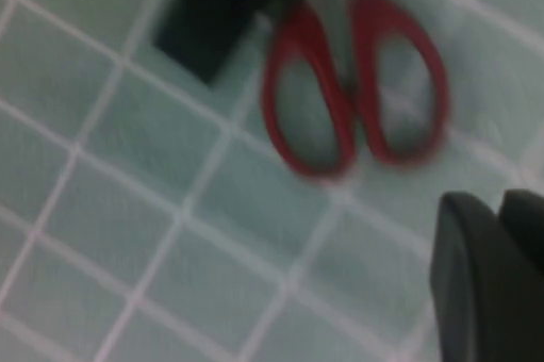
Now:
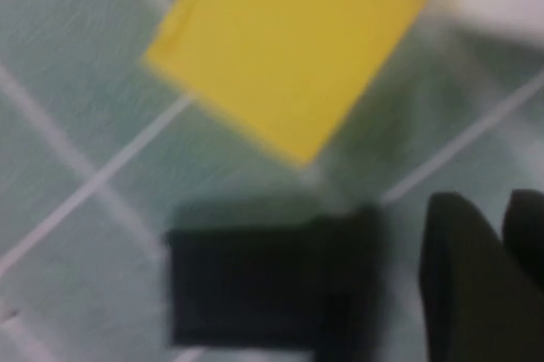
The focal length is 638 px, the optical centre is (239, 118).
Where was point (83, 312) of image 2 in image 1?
[27, 92]
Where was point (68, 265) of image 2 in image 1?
[9, 64]
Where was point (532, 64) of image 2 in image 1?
out of view
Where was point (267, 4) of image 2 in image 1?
out of view
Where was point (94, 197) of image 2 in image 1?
[9, 13]
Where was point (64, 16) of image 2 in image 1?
out of view
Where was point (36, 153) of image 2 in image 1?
out of view
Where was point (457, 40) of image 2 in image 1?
out of view
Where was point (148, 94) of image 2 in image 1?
out of view
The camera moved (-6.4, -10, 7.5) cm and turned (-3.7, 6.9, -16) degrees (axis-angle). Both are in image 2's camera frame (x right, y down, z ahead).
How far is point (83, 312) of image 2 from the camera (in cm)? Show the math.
In image 1: (27, 92)
Lens distortion: small
Corrected for the turn = (27, 92) rotated by (3.7, -6.9, 16) degrees = (-41, -23)
Disparity in y = -23 - 312 = -335 px
Pixels from centre = -23 - 118 = -141 px
Depth = (focal length × move down - pixels from centre × move ahead) / disparity = (638 × (-10) - (-141) × 7.5) / (-335) = (-6380 - (-1057.5)) / (-335) = -5322.5 / (-335) = 15.9 cm
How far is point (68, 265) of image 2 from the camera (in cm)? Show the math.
In image 1: (9, 64)
Lens distortion: small
Corrected for the turn = (9, 64) rotated by (3.7, -6.9, 16) degrees = (-53, -58)
Disparity in y = -58 - 265 = -323 px
Pixels from centre = -58 - 118 = -176 px
Depth = (focal length × move down - pixels from centre × move ahead) / disparity = (638 × (-10) - (-176) × 7.5) / (-323) = (-6380 - (-1320)) / (-323) = -5060 / (-323) = 15.7 cm
